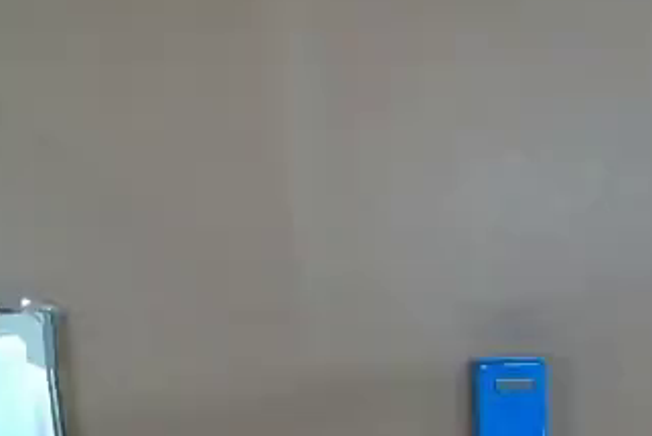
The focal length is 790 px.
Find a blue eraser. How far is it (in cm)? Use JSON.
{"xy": [509, 386], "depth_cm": 58.9}
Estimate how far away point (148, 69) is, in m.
0.62
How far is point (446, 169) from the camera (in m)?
0.61
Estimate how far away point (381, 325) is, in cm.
62.1
